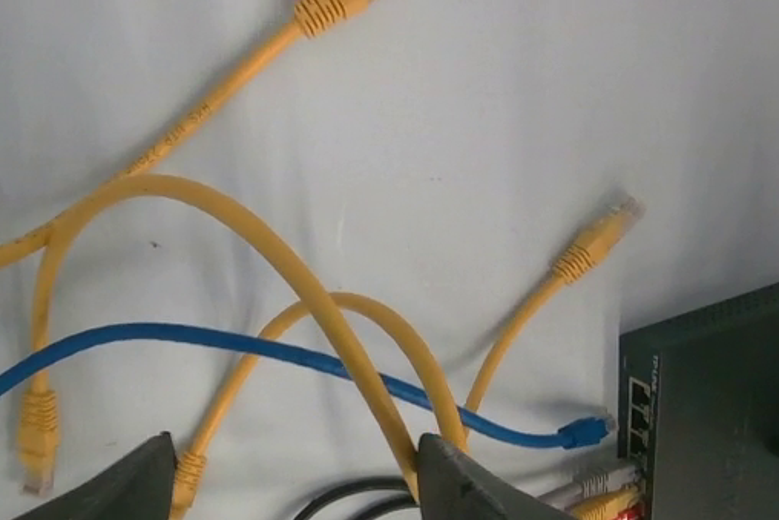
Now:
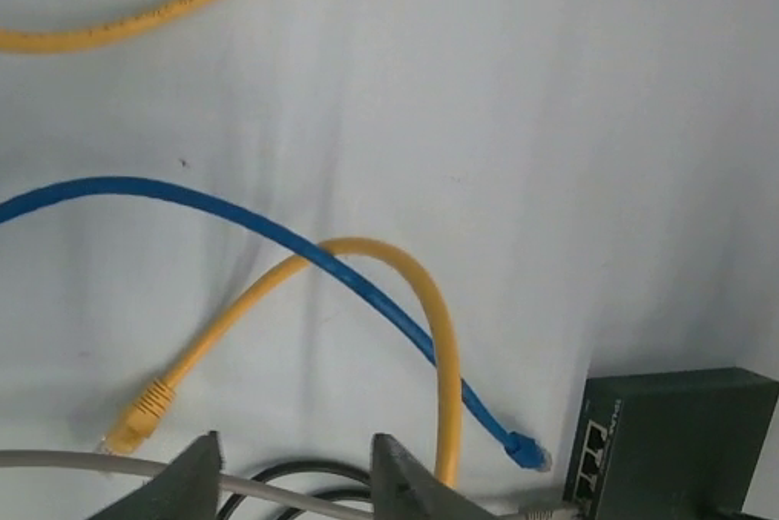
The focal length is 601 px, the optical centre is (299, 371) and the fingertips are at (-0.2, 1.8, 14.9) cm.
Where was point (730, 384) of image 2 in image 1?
out of view
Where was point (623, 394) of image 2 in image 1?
[660, 348]
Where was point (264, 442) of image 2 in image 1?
[303, 477]
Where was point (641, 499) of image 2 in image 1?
[700, 443]
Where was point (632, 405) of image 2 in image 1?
[672, 357]
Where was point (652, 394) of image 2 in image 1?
[692, 340]
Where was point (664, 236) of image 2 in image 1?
[681, 169]
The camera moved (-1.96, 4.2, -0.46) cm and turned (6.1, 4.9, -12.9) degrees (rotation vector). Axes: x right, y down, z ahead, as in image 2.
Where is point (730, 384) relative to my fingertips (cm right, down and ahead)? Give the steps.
In image 1: out of view, so can't triangulate
Estimated depth ≈ 29.9 cm
Right of the camera ≈ 21.7 cm
Down from the camera ≈ 0.6 cm
From the fingertips = (right, down, depth) − fingertips = (21.7, 0.6, 29.9) − (-0.2, 1.8, 14.9) = (21.9, -1.2, 15.0) cm
Between the fingers? no
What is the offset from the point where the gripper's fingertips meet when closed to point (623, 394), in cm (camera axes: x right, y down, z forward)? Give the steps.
In image 1: (660, 348)
Lens distortion: small
Corrected for the turn = (660, 348) rotated by (-6.1, -4.9, 12.9) degrees = (586, 484)
Disparity in y = 484 − 394 = 90 px
Pixels from centre = 484 − 371 = 113 px
Depth = (focal length × move down − pixels from centre × move ahead) ÷ disparity = (601 × 4.2 − 113 × (-0.46)) ÷ 90 = (2524.2 − (-51.98)) ÷ 90 = 2576.18 ÷ 90 = 28.6 cm
Right of the camera = (x − centre x) × depth ÷ focal length = (623 − 299) × 28.6 ÷ 601 = 15.4 cm
Down from the camera = (y − centre y) × depth ÷ focal length = (394 − 371) × 28.6 ÷ 601 = 1.1 cm
From the fingertips = (right, down, depth) − fingertips = (15.4, 1.1, 28.6) − (-0.2, 1.8, 14.9) = (15.6, -0.7, 13.7) cm
Between the fingers? no
